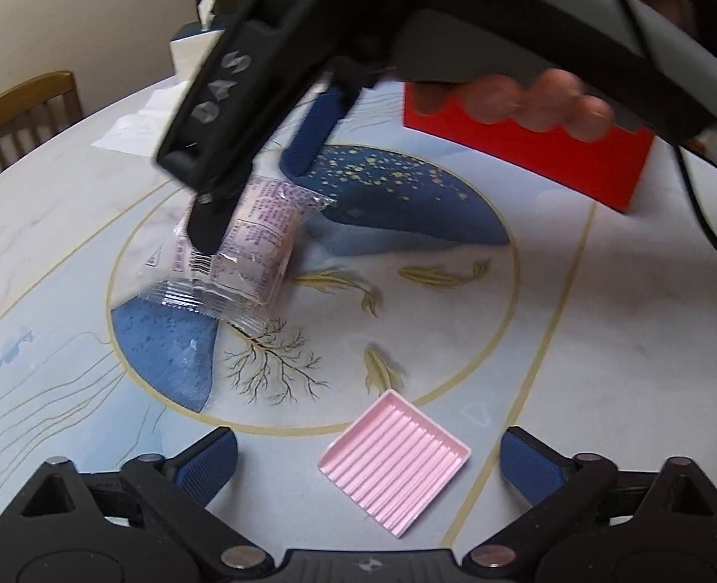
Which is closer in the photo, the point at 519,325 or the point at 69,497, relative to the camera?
the point at 69,497

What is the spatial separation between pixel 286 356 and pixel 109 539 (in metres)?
0.139

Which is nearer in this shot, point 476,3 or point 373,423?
point 476,3

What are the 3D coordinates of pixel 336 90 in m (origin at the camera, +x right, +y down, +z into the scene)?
(-0.012, -0.103, 0.202)

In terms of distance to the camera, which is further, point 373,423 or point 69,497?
point 373,423

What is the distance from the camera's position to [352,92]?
20.1cm

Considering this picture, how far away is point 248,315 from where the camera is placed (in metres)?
0.207

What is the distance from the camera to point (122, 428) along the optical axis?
0.540ft

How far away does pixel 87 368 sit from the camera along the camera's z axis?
0.188 m

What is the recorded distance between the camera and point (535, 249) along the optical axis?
0.244 metres

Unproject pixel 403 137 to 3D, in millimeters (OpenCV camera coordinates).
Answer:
(38, -133, 349)

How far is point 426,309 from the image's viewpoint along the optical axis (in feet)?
0.690

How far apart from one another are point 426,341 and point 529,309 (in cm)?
6.1

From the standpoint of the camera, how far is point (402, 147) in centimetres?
33.5

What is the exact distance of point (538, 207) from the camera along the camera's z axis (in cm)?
27.7

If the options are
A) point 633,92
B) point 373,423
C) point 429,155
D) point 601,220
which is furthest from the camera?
point 429,155

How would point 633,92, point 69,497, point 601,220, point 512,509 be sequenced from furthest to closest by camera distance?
point 601,220
point 512,509
point 633,92
point 69,497

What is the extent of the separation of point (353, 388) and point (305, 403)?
22mm

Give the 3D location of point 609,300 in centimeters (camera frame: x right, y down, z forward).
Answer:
(14.4, 0.2, 21.5)

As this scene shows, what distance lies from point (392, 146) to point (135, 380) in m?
0.259

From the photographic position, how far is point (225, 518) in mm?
139

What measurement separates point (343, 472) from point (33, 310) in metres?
0.226

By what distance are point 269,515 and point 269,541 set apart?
10 mm
